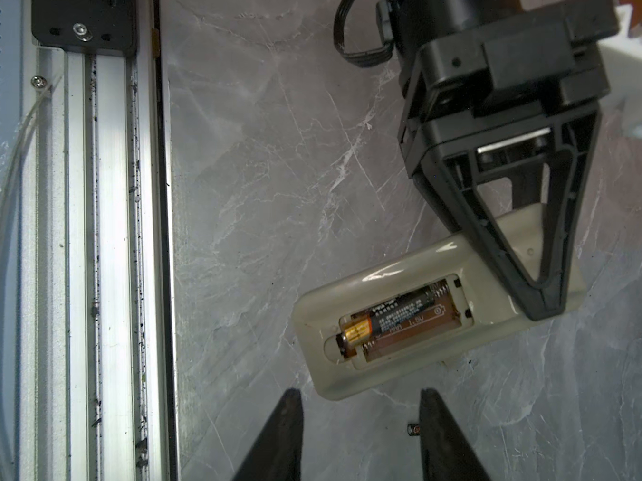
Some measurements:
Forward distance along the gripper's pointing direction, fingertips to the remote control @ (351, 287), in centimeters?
5.3 cm

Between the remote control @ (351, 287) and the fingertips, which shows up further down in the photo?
the fingertips

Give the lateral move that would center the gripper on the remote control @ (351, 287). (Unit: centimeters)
left: 0.5 cm

